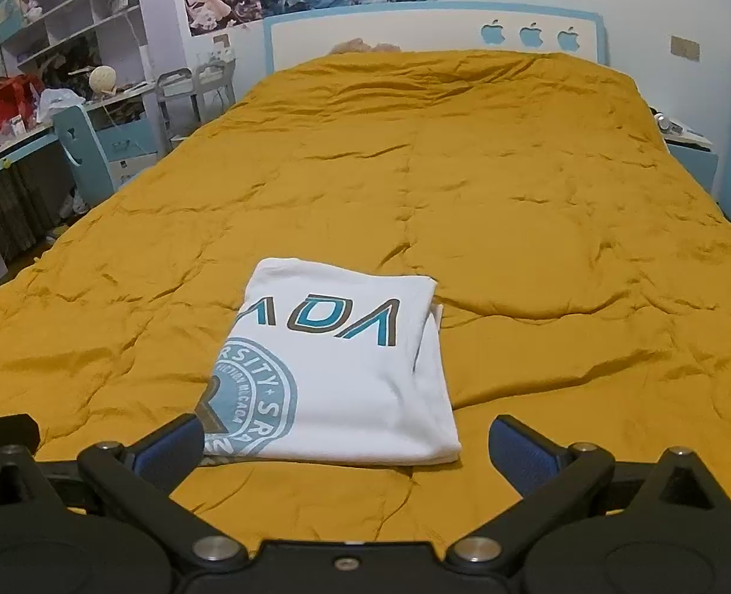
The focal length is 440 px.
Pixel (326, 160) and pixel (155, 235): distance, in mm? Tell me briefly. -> About 470 millimeters, straight-line.
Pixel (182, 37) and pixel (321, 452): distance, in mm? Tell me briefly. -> About 2142 millimeters, straight-line.
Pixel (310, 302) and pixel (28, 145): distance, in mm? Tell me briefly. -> About 1930 millimeters, straight-line.
